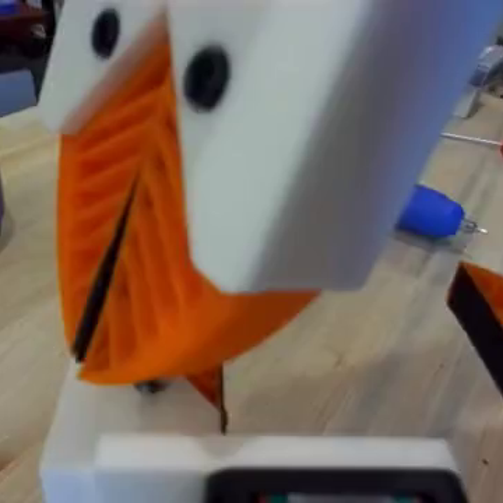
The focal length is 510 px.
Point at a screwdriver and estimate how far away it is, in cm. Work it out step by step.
Position in the image: (433, 217)
Edges: (438, 237), (453, 199)
Size in pixels = √((453 − 438)² + (237 − 199)²) = 41 px
Actual size ≈ 3.8 cm
Distance = focal length × actual size / size in pixels = 510 × 3.8 / 41 = 47.3 cm
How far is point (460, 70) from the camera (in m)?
0.085
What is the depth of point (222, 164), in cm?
8.0
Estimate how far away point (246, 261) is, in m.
0.089
